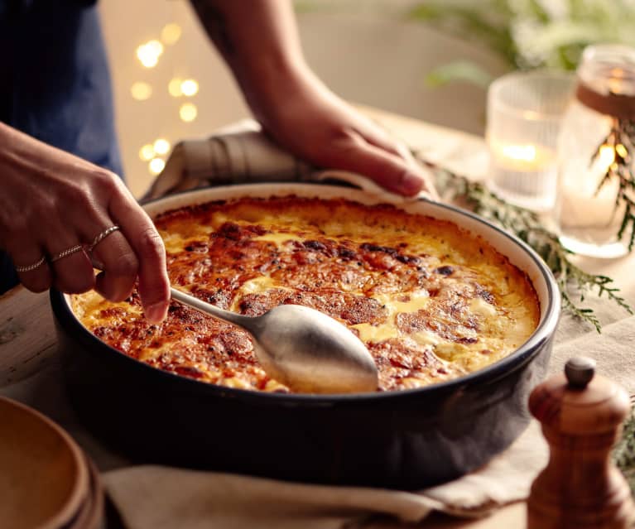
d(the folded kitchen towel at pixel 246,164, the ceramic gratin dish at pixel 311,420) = 0.333 m
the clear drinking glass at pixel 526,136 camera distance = 1.003 m
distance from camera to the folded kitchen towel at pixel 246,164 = 0.955 m
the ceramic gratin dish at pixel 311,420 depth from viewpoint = 0.665 m
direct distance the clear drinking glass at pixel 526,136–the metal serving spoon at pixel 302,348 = 0.372 m
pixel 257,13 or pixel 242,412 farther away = pixel 257,13
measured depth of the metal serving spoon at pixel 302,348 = 0.707 m
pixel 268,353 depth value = 0.717 m
